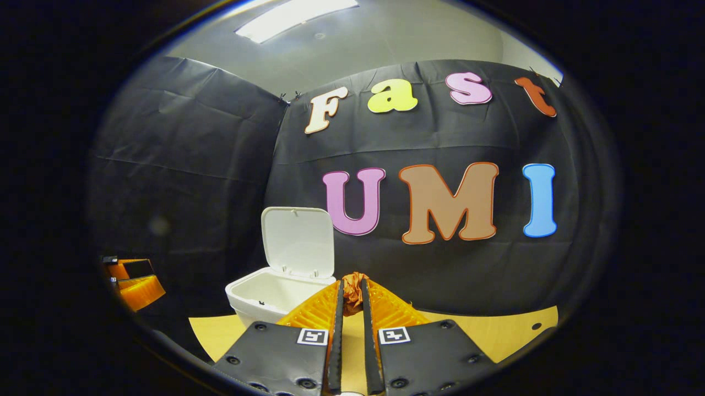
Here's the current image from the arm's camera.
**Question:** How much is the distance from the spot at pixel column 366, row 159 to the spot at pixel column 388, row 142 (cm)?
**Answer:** 12.1 cm

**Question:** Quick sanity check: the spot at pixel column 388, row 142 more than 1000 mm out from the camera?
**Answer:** Nope

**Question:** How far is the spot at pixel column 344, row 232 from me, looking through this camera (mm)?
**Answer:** 787 mm

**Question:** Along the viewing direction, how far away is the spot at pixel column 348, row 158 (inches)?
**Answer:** 30.4 in

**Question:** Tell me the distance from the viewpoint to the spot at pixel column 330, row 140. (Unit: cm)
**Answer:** 82.9 cm

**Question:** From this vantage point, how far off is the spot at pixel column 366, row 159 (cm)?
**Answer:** 72.3 cm

